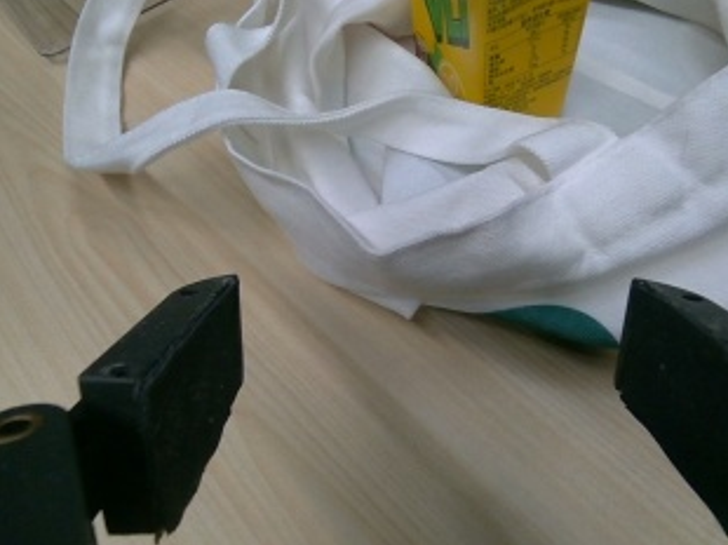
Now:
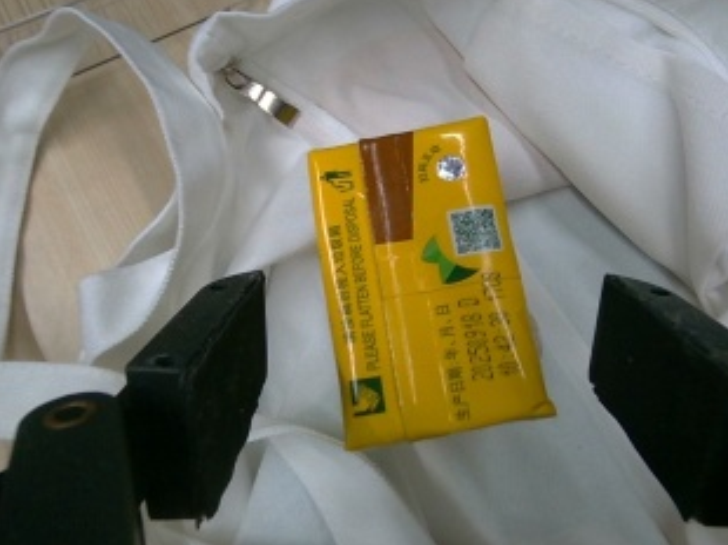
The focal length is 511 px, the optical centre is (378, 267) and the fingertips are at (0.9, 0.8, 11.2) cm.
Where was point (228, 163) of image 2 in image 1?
out of view
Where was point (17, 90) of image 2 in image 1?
[107, 8]
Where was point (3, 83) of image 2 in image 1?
[96, 2]
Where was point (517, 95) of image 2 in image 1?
out of view
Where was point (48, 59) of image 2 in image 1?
out of view
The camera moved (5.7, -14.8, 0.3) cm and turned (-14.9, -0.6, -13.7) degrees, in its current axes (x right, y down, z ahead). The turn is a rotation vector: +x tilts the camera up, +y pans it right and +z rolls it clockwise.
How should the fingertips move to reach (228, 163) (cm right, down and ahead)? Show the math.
Same point in image 1: out of view, so can't triangulate
Depth ~ 17.8 cm
Right of the camera = (x - centre x) * depth / focal length = (228 - 378) * 17.8 / 511 = -5.2 cm
Down from the camera = (y - centre y) * depth / focal length = (163 - 267) * 17.8 / 511 = -3.6 cm
From the fingertips = (right, down, depth) - fingertips = (-5.2, -3.6, 17.8) - (0.9, 0.8, 11.2) = (-6.1, -4.4, 6.6) cm
Is that point where the fingertips would close? no
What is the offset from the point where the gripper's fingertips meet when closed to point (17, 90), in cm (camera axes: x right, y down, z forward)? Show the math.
Same point in image 1: (107, 8)
Lens distortion: small
With the camera's turn undone = (107, 8) rotated by (14.9, 0.6, 13.7) degrees = (158, -261)
Shift in y = -261 - 90 = -351 px
Pixels from centre = -261 - 267 = -528 px
Depth = (focal length * move down - pixels from centre * move ahead) / shift = (511 * (-14.8) - (-528) * 0.3) / (-351) = (-7562.8 - (-158.4)) / (-351) = -7404.4 / (-351) = 21.1 cm
Right of the camera ~ -15.1 cm
Down from the camera ~ -7.4 cm
From the fingertips = (right, down, depth) - fingertips = (-15.1, -7.4, 21.1) - (0.9, 0.8, 11.2) = (-16.0, -8.2, 9.9) cm
Is that point where the fingertips would close? no
